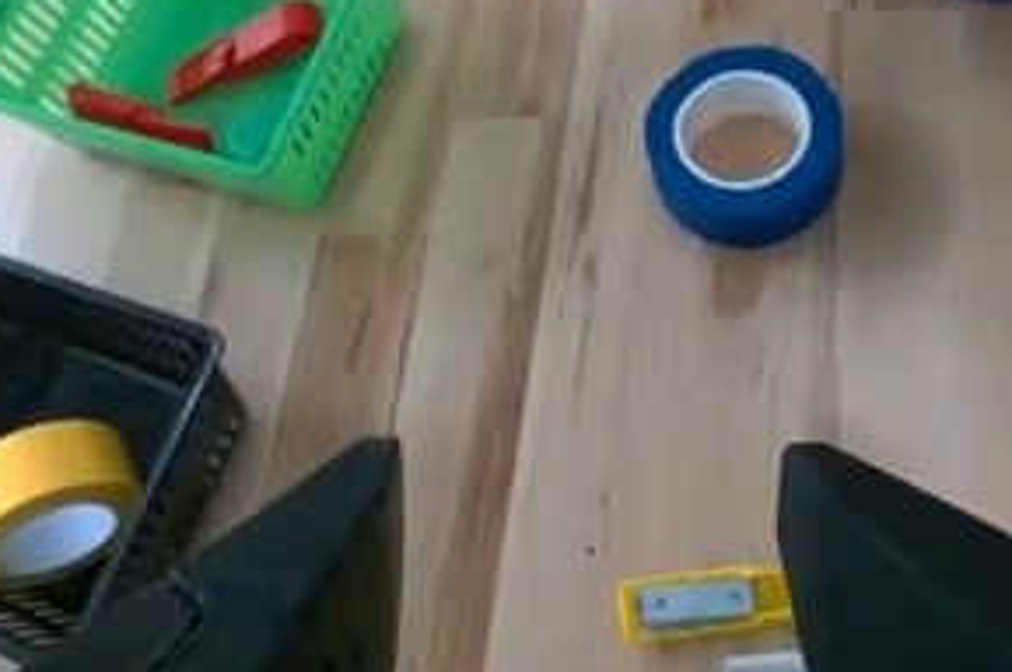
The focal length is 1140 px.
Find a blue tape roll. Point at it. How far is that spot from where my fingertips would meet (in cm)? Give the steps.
Where the fingertips would meet: pixel (596, 512), depth ≈ 11.0 cm
Blue tape roll: pixel (744, 78), depth ≈ 37.1 cm
Forward = object depth − fingertip depth = 37.1 − 11.0 = 26.1 cm
Right of the fingertips ≈ 7.3 cm
Down from the fingertips ≈ -9.6 cm
Distance = √(forward² + right² + down²) = √(26.1² + 7.3² + (-9.6)²) = 28.8 cm
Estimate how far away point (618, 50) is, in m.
0.42
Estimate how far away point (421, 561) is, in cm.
36.4
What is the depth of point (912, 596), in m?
0.08
